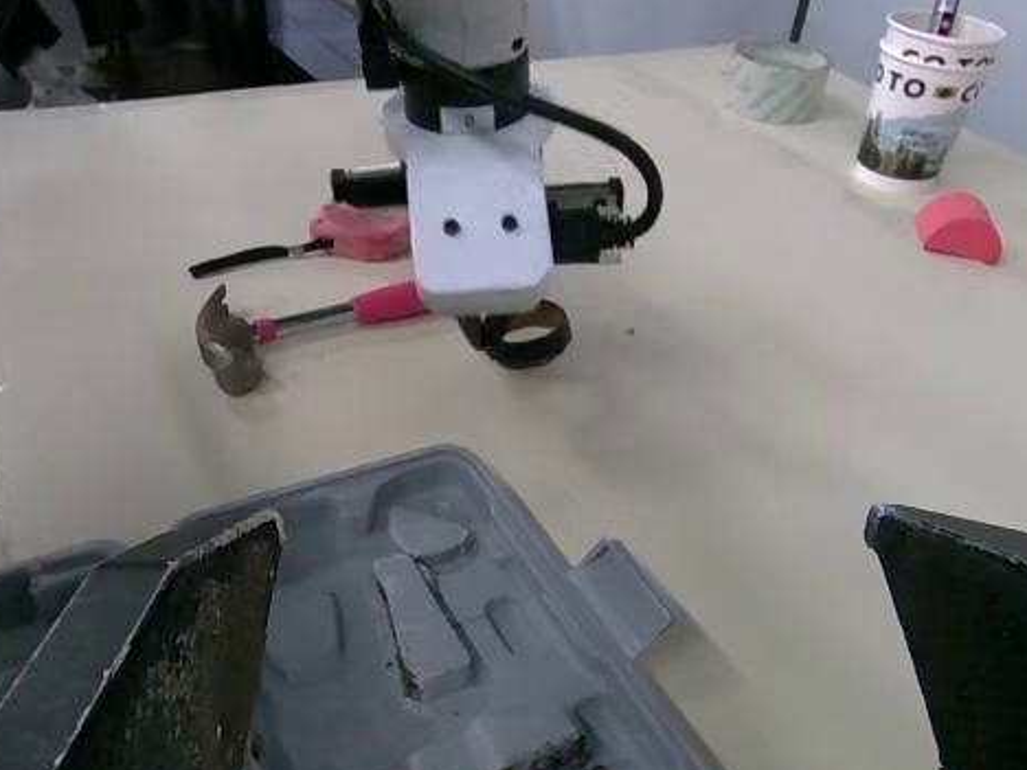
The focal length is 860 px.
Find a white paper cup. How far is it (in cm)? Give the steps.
Position in the image: (929, 108)
Edge pixels: (903, 191), (934, 67)
Apparent size = √((934 - 903)² + (191 - 67)²) = 128 px
Physical size ≈ 7.9 cm
Depth = focal length · physical size / apparent size = 860 · 7.9 / 128 = 53.1 cm
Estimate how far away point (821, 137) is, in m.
0.671
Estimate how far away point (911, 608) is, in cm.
9.3
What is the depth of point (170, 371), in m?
0.398
